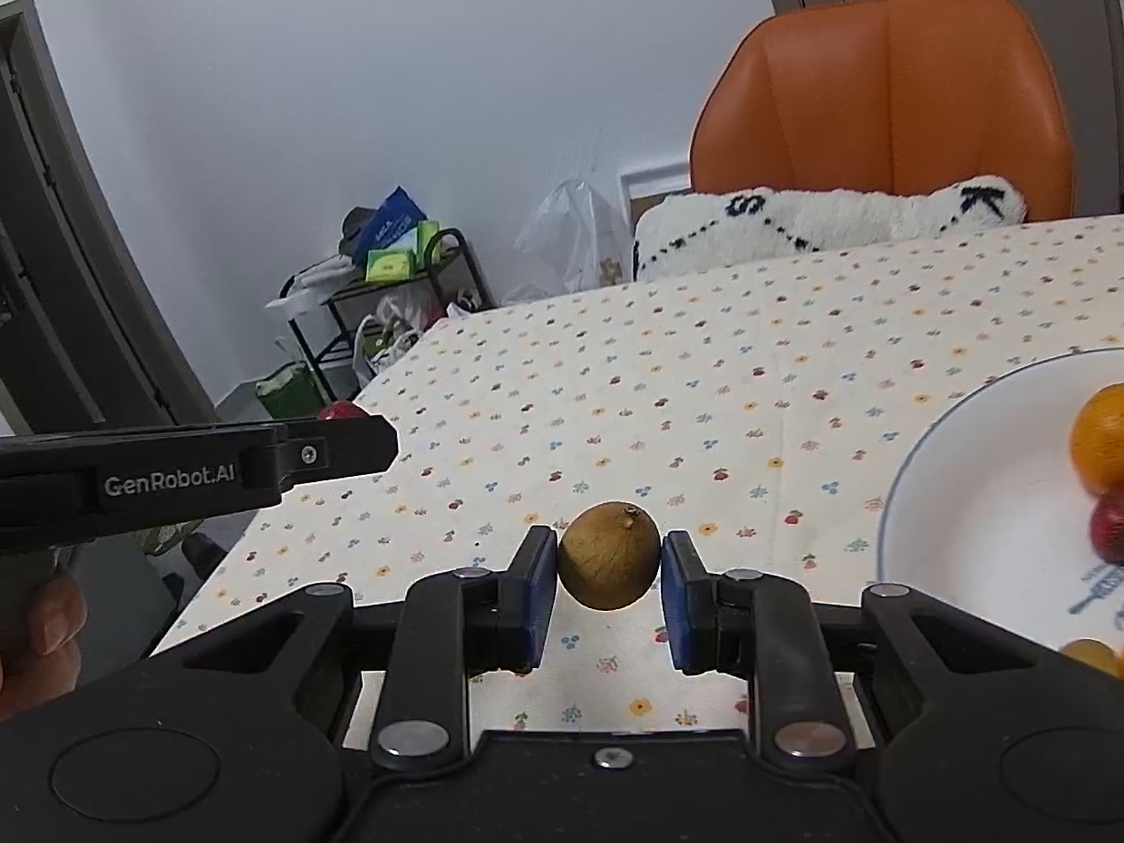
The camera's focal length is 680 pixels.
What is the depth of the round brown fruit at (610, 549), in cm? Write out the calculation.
Actual size ~ 2.3 cm
Endpoints: (610, 501), (610, 611)
Size in pixels = 611 - 501 = 110 px
Depth = focal length * actual size / size in pixels = 680 * 2.3 / 110 = 14.2 cm
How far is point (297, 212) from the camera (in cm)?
204.4
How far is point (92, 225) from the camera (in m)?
2.017
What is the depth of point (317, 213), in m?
2.029
